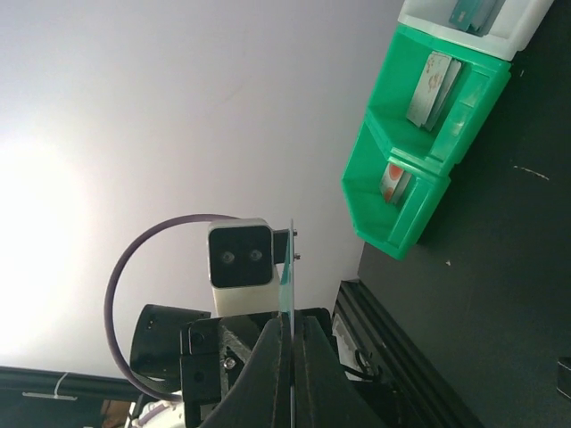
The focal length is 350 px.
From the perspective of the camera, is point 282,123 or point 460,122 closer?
point 460,122

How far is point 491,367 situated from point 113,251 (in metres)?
0.623

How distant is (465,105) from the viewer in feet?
1.113

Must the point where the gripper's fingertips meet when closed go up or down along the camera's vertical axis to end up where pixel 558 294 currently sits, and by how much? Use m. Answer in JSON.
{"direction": "down", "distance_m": 0.025}

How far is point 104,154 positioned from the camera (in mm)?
626

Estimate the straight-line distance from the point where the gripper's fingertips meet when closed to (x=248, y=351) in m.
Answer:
0.094

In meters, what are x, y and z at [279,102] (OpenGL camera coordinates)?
(-0.004, 0.204, -0.634)

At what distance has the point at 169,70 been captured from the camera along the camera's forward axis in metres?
0.608

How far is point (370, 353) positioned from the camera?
0.073 m

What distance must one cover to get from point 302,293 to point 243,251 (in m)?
0.521

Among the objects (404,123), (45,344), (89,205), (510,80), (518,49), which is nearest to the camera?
(518,49)

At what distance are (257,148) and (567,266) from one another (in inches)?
19.59

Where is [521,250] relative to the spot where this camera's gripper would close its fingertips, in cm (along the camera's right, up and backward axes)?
(19.9, 0.4, -19.5)

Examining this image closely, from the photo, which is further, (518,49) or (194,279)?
(194,279)

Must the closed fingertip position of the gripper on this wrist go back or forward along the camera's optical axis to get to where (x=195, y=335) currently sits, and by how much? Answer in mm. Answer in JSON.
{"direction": "forward", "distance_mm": 115}

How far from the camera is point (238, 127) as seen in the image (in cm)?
63.7

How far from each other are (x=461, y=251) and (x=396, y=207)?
0.158 m

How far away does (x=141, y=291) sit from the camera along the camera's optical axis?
2.238 ft

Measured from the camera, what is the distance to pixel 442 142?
36.2 cm

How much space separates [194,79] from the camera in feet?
2.016

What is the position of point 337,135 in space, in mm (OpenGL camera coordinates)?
(105, 148, -653)

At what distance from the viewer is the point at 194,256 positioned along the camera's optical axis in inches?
26.51

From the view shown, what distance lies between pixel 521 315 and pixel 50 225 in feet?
2.375

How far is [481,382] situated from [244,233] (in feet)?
0.856

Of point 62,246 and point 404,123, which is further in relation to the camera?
point 62,246

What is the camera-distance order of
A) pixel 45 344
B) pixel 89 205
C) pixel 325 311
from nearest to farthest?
pixel 325 311, pixel 89 205, pixel 45 344

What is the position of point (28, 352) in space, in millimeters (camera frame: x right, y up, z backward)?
(-504, -275, -689)
